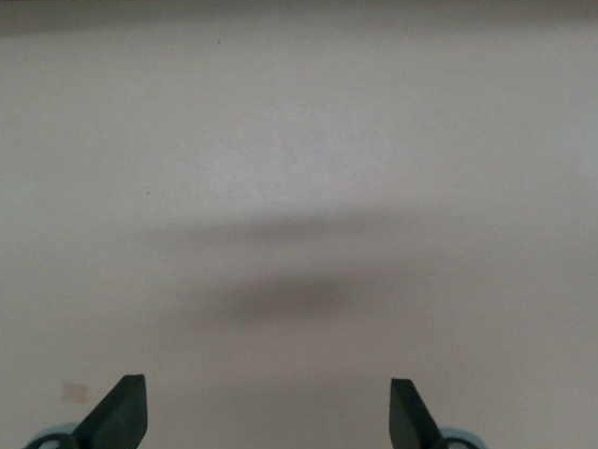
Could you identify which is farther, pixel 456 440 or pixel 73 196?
pixel 73 196

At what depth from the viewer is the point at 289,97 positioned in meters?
0.484

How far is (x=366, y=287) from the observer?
504 mm

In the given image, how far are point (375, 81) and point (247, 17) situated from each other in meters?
0.163

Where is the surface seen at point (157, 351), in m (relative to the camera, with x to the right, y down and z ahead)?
(-0.172, 0.155, 0.499)

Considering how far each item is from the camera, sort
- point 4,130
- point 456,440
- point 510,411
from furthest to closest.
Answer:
point 510,411 > point 4,130 > point 456,440

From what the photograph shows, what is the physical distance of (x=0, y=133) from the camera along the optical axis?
47.4cm

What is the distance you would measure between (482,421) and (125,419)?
52.5cm

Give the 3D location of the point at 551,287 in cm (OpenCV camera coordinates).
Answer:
(31.5, 7.8, 51.3)

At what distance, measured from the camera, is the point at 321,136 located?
48.8 cm

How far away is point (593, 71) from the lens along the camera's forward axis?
0.496 metres

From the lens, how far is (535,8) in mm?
488

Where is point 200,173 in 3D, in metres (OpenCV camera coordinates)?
(-0.115, -0.059, 0.486)

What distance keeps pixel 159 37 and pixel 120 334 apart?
0.351 m

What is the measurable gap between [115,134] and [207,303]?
0.223 metres

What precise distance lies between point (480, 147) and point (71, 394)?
0.579 metres

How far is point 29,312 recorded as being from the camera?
0.489 m

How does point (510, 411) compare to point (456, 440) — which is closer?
point (456, 440)

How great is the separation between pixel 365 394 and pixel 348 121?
1.098 ft

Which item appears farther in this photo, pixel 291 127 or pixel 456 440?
pixel 291 127

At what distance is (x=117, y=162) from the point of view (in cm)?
48.1

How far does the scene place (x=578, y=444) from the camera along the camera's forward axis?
0.531 m

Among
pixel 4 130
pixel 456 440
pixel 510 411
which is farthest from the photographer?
pixel 510 411
